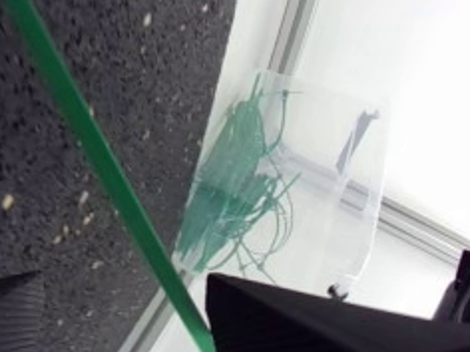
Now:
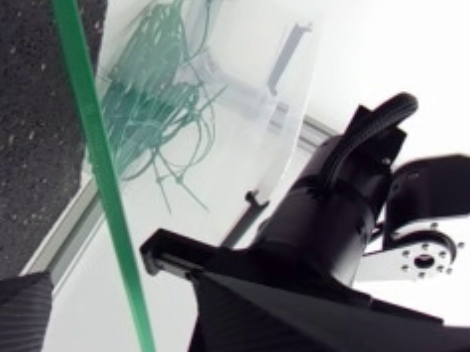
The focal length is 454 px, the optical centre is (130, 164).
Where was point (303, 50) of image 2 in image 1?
[373, 137]
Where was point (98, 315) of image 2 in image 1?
out of view
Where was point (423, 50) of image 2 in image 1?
out of view
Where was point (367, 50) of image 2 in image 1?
[424, 126]
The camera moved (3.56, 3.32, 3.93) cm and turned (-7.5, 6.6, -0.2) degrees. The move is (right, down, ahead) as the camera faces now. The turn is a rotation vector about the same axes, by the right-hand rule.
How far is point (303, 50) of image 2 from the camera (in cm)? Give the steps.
In image 1: (373, 137)
Lens distortion: too large to triangulate
Depth by eye ≈ 42.1 cm
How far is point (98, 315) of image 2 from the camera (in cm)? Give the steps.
In image 1: out of view, so can't triangulate
Depth by eye ≈ 53.9 cm
